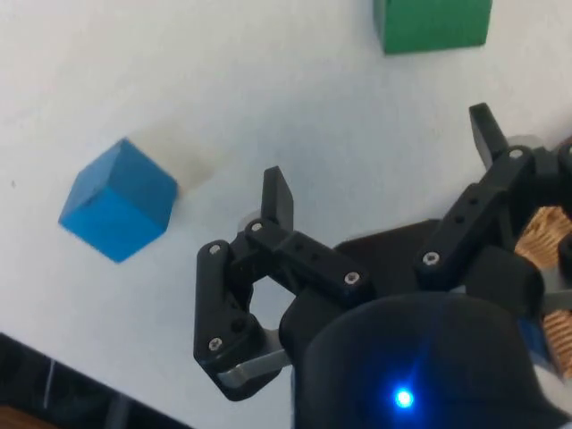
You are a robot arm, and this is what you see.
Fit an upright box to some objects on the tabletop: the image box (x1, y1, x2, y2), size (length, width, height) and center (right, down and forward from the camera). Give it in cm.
blue cube: [59, 139, 177, 263], [5.1, 4.9, 5.2], [-10.9, -1.2, 36.3] cm

